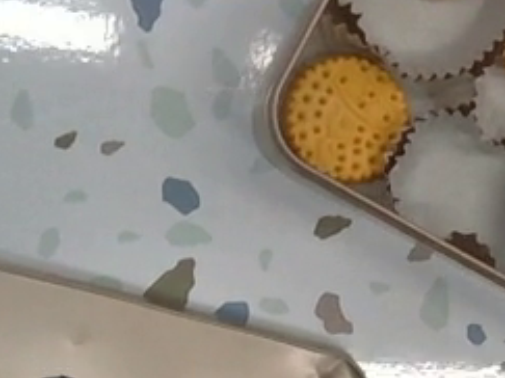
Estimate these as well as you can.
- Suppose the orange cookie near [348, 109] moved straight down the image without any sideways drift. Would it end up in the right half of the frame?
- Yes.
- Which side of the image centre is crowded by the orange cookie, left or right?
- Right.
